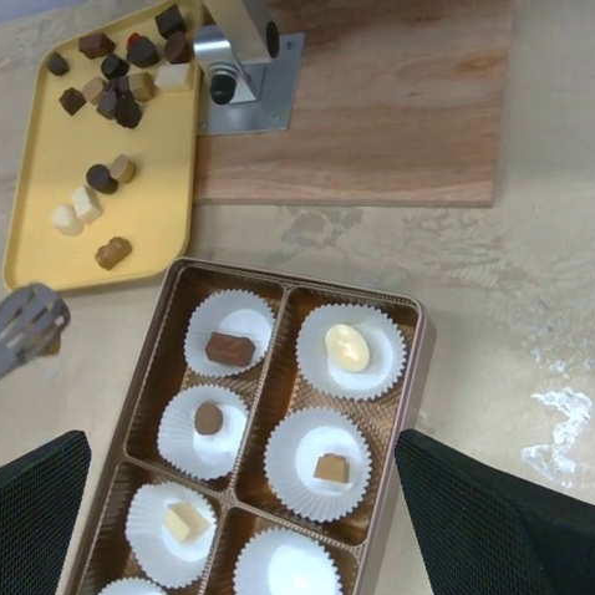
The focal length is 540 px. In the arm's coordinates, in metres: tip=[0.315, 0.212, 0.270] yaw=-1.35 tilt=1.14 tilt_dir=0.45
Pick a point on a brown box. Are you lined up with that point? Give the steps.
Brown box: pixel (273, 388)
Where the gripper would land if lowered vertically: (410, 476)
Gap right in the image ≈ -0.084 m
Gap up in the image ≈ 0.062 m
Image right, in the arm's axes = (cos(yaw), sin(yaw)) = (cos(-1.35), sin(-1.35)) = (0.219, -0.976)
Image up, in the arm's axes = (-sin(yaw), cos(yaw)) = (0.976, 0.219)
Move = gap right * image right + gap up * image up = -0.084 * (0.219, -0.976) + 0.062 * (0.976, 0.219) = (0.042, 0.096) m
New position = tip + move = (0.315, 0.212) + (0.042, 0.096) = (0.357, 0.308) m
Length of the move = sqrt(0.042^2 + 0.096^2) = 0.105 m
Lined up (within 0.02 m)? 0.105 >= 0.02, so no
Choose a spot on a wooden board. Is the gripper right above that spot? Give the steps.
Wooden board: pixel (390, 140)
Where the gripper would land if lowered vertically: (410, 476)
Gap right in the image ≈ 0.016 m (measured parallel to the ground, though from here the point appears left of the landing spot)
Gap up in the image ≈ 0.254 m
Image right, in the arm's axes = (cos(yaw), sin(yaw)) = (cos(-1.35), sin(-1.35)) = (0.219, -0.976)
Image up, in the arm's axes = (-sin(yaw), cos(yaw)) = (0.976, 0.219)
Move = gap right * image right + gap up * image up = 0.016 * (0.219, -0.976) + 0.254 * (0.976, 0.219) = (0.251, 0.040) m
New position = tip + move = (0.315, 0.212) + (0.251, 0.040) = (0.566, 0.252) m
Length of the move = sqrt(0.251^2 + 0.040^2) = 0.254 m
Lined up (within 0.02 m)? 0.254 >= 0.02, so no
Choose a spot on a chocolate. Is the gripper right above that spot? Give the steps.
Chocolate: pixel (228, 349)
Where the gripper would land if lowered vertically: (410, 476)
Gap right in the image ≈ -0.124 m
Gap up in the image ≈ 0.099 m
Image right, in the arm's axes = (cos(yaw), sin(yaw)) = (cos(-1.35), sin(-1.35)) = (0.219, -0.976)
Image up, in the arm's axes = (-sin(yaw), cos(yaw)) = (0.976, 0.219)
Move = gap right * image right + gap up * image up = -0.124 * (0.219, -0.976) + 0.099 * (0.976, 0.219) = (0.069, 0.143) m
New position = tip + move = (0.315, 0.212) + (0.069, 0.143) = (0.384, 0.355) m
Length of the move = sqrt(0.069^2 + 0.143^2) = 0.159 m
Lined up (within 0.02 m)? 0.159 >= 0.02, so no
